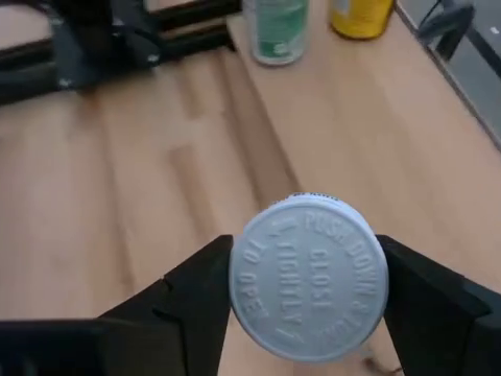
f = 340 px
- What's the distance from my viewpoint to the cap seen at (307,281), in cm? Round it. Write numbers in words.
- Nine centimetres.
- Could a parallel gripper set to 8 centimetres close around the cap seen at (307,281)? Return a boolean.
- True
